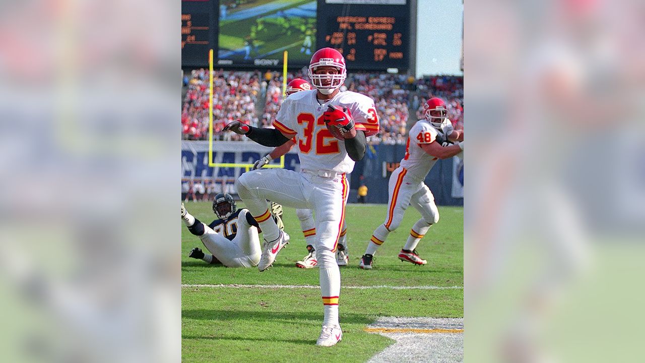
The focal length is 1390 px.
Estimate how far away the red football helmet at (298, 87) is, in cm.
1578.9
